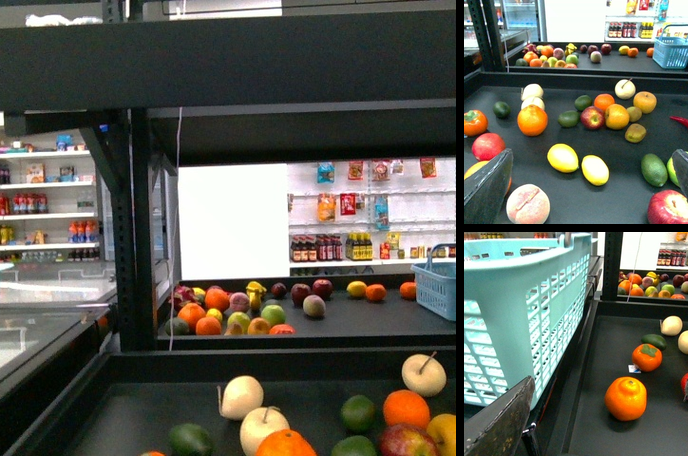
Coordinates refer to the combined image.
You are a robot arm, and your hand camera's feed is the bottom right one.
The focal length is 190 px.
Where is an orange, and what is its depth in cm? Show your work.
Position in the image: (626, 398)
Edges: (625, 376), (625, 420)
Size in the image = 420 - 376 = 44 px
True size ≈ 9.6 cm
Depth = focal length × true size / size in the image = 190 × 9.6 / 44 = 41.5 cm
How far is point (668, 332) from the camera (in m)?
0.774
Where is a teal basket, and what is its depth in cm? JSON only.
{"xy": [512, 313], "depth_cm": 16.1}
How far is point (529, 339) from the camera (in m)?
0.199
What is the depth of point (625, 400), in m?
0.405
